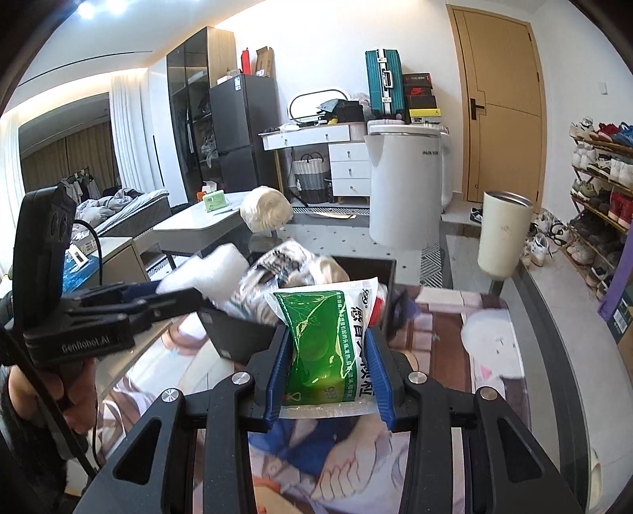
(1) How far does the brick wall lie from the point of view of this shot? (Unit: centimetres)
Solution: Brick wall not visible.
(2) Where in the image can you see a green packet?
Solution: [326, 344]
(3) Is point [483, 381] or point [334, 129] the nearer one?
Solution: point [483, 381]
